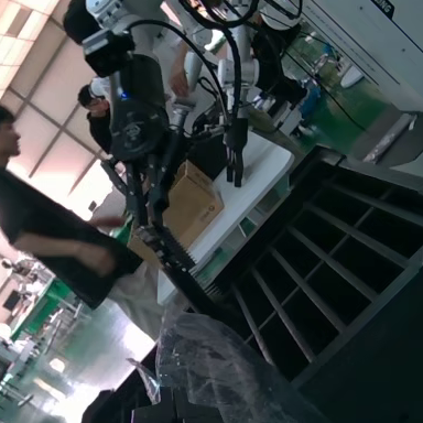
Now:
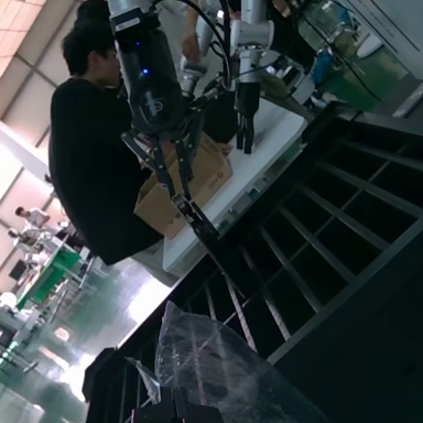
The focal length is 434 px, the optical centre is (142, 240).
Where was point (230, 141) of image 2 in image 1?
[220, 174]
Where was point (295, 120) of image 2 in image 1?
[283, 154]
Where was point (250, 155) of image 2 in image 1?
[240, 188]
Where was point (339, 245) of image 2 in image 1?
[329, 290]
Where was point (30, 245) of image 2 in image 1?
[24, 275]
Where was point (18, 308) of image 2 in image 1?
[12, 340]
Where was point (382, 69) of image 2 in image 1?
[365, 98]
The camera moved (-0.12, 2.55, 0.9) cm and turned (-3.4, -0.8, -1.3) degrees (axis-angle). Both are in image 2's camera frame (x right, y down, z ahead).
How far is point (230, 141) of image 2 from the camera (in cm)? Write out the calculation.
Same point in image 1: (220, 174)
Lens distortion: small
With the camera's turn undone = (220, 174) rotated by (3.4, 0.8, 1.3) degrees = (229, 149)
Parallax in y = 149 - 141 = 8 px, too small to triangulate
Depth ≈ 157.8 cm
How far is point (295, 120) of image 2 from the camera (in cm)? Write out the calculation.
Same point in image 1: (283, 154)
Lens distortion: small
With the camera's turn undone = (283, 154) rotated by (3.4, 0.8, 1.3) degrees = (294, 130)
Parallax in y = 130 - 120 = 10 px
Pixels from centre = 130 - 240 = -110 px
Depth = (focal length * move down - pixels from centre * move ahead) / parallax = (434 * 2.55 - (-110) * 0.9) / 10 = (1106.7 - (-99)) / 10 = 1205.7 / 10 = 120.6 cm
